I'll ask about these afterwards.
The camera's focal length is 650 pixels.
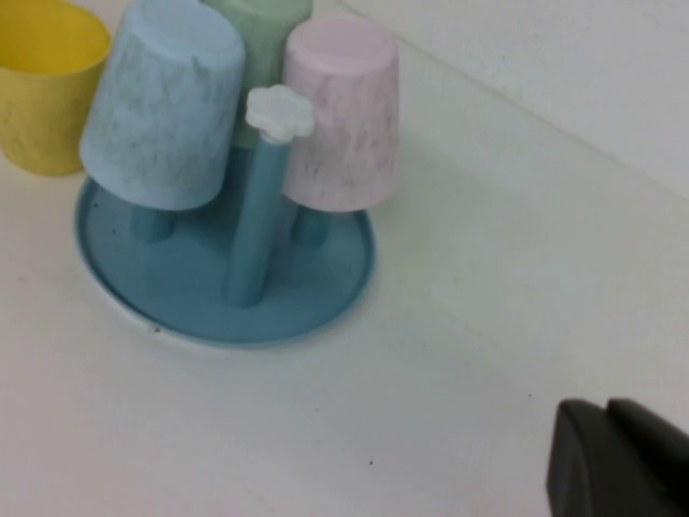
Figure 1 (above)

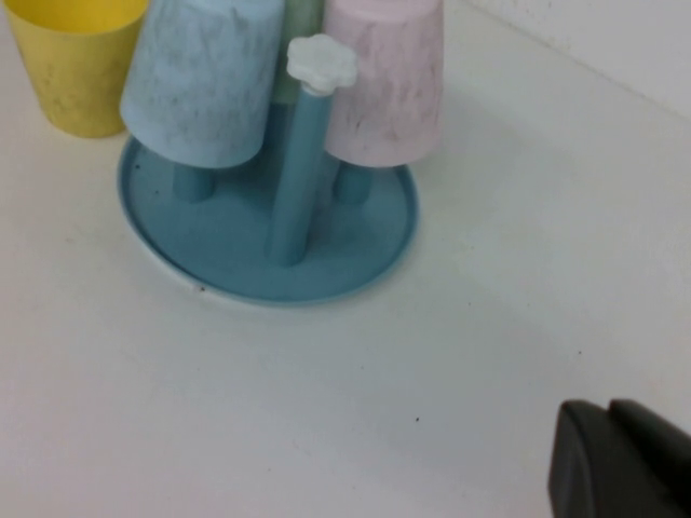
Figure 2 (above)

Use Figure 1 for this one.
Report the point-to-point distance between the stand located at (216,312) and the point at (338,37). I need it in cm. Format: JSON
{"estimate_cm": 16.7}
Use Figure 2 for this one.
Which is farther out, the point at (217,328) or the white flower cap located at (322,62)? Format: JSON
{"estimate": "point at (217,328)"}
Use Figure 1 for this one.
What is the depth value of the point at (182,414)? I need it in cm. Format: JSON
{"estimate_cm": 34.2}
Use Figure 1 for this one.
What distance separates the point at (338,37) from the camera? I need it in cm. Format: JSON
{"estimate_cm": 32.9}
